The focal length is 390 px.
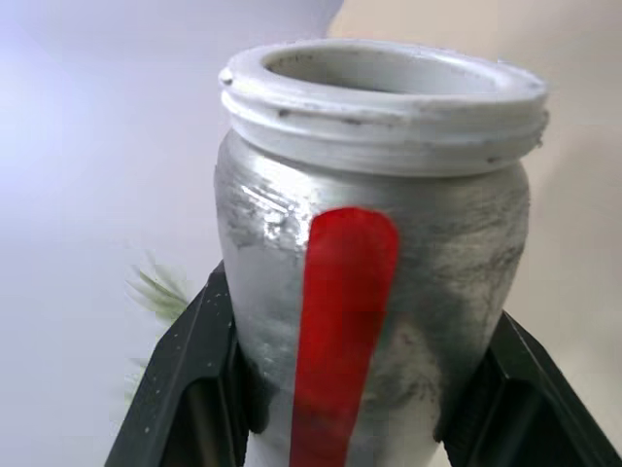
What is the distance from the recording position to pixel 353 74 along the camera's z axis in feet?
0.218

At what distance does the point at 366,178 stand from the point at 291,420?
0.040 m

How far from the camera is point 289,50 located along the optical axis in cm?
6.2

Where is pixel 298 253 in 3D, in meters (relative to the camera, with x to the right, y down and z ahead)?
(-0.002, 0.003, 0.054)

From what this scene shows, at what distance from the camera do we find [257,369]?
6.1cm

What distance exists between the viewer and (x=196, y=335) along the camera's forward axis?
2.46 inches

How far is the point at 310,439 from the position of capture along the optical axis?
2.44 inches

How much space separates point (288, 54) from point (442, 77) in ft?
0.086

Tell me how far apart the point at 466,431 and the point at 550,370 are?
17mm

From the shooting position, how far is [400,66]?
0.217 ft

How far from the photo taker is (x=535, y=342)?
2.58 inches

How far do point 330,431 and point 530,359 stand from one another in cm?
3.4

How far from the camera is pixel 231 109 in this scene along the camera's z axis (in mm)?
55

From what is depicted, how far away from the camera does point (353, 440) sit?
61mm

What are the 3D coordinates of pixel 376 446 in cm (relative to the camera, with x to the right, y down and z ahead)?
(1.1, 3.5, 6.2)

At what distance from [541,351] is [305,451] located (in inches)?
1.70

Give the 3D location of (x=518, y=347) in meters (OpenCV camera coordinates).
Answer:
(0.035, 0.019, 0.063)
